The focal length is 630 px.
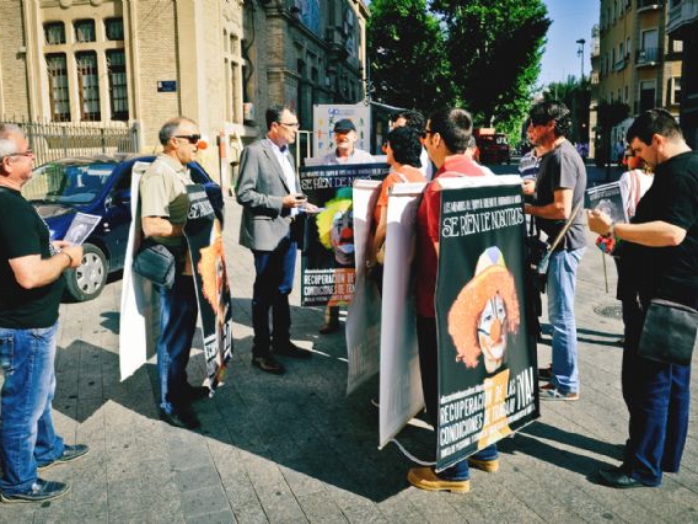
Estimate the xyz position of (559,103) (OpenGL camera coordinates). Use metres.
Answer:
(1.57, 1.18, -4.71)

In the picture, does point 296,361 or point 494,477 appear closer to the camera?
point 494,477

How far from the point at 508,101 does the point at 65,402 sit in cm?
4293

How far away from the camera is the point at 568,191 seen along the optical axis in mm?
4430

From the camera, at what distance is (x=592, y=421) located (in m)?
4.38

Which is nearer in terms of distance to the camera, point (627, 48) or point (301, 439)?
point (301, 439)

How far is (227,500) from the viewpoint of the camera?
11.2 feet

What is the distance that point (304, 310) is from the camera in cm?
744

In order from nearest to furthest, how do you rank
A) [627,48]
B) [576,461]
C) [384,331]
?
[384,331]
[576,461]
[627,48]

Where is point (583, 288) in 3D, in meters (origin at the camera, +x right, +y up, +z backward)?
(3.14, -0.36, -8.49)

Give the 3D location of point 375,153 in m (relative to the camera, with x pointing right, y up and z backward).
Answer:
(1.25, 5.17, -29.89)

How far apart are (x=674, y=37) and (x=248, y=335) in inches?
1349

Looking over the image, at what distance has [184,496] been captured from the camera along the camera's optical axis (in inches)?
136

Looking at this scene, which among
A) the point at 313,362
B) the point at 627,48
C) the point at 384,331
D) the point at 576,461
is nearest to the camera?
the point at 384,331

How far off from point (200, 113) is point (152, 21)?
3283 millimetres

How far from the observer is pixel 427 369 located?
11.0 feet

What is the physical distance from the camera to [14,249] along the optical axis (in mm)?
3003

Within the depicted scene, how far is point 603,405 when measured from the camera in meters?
4.65

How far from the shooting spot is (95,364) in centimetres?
564

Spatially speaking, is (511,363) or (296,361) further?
(296,361)

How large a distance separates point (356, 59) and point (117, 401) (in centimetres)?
4767

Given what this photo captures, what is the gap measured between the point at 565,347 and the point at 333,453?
1.91 m

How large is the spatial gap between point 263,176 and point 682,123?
33561 mm
